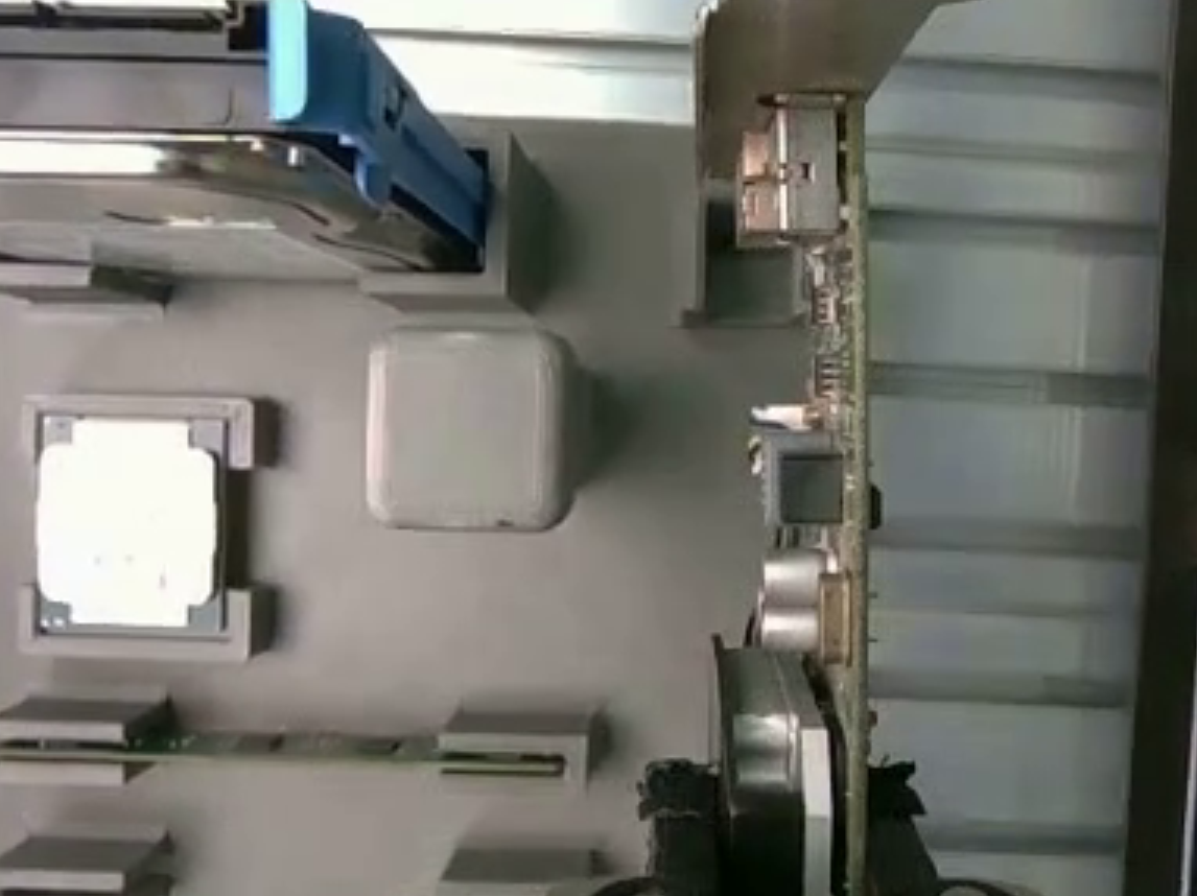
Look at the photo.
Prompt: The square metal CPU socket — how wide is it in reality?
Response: 4.8 cm.

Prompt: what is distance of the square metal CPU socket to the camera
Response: 29.9 cm.

